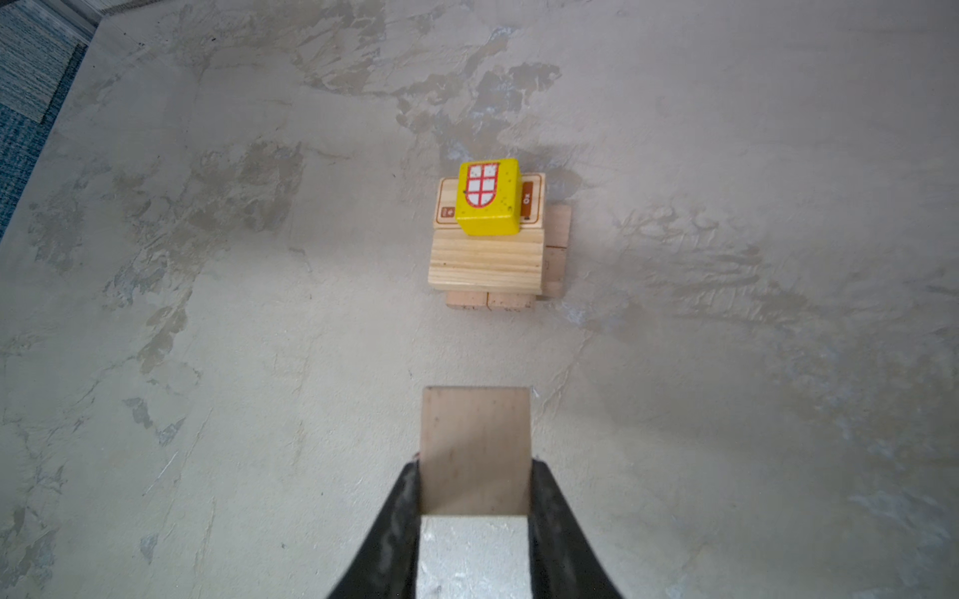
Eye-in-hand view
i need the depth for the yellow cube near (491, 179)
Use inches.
It's about 6.3 inches away.
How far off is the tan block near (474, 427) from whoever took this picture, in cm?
Somewhere near 8.9 centimeters.
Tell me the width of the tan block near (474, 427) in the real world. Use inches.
Around 1.1 inches across.
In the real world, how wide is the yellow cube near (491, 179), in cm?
Roughly 3.0 centimeters.
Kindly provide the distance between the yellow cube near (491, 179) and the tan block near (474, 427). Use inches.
They're about 4.3 inches apart.
